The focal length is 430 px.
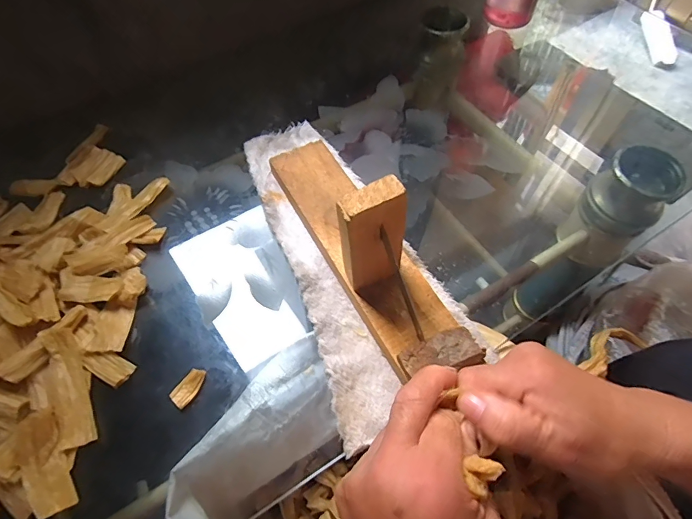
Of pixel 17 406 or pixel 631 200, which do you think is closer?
pixel 17 406

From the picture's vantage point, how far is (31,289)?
356 mm

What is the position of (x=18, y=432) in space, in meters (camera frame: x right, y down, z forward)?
(-0.228, 0.120, 0.295)

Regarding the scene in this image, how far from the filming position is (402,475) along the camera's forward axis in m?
0.20

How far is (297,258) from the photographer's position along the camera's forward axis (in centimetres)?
38.4

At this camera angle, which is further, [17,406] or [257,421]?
[257,421]

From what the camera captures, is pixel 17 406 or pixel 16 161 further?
pixel 16 161

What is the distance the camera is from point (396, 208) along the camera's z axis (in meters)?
0.27

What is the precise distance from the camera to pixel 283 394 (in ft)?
1.27

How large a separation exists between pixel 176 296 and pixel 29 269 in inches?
5.05

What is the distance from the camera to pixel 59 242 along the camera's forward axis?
1.240 ft

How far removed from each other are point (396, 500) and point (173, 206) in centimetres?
34.2

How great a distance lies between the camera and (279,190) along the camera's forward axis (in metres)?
0.43

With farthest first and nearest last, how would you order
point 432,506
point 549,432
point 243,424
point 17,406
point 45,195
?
point 45,195 > point 243,424 > point 17,406 > point 549,432 > point 432,506

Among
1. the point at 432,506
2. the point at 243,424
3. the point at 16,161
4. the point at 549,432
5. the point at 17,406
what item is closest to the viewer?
the point at 432,506

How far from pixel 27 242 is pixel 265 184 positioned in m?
0.22

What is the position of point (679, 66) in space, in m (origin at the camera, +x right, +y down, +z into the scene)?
(0.967, -0.561, 1.255)

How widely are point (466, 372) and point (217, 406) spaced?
18.6cm

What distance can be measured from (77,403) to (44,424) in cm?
2.3

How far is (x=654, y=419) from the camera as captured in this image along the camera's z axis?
0.24m

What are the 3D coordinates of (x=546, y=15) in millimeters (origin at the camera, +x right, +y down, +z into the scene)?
(701, -855, 1497)

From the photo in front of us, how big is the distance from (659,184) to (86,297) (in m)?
0.58

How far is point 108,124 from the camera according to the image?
50.0 centimetres
